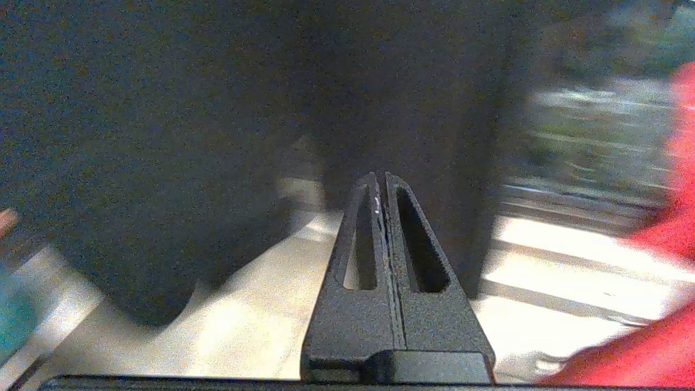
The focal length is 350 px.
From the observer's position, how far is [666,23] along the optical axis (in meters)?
0.680

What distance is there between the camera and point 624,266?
0.900 meters

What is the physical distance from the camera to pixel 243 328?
3.635 ft

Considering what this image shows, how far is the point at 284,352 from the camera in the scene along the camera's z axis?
1055 millimetres

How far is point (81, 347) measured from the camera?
1.054 meters

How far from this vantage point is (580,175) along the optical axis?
35.84 inches

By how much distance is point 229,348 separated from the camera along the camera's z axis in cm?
106.3

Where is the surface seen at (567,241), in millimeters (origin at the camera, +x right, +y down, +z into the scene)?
(601, 113, 960)

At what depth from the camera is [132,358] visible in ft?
3.408

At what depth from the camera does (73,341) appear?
1062 millimetres
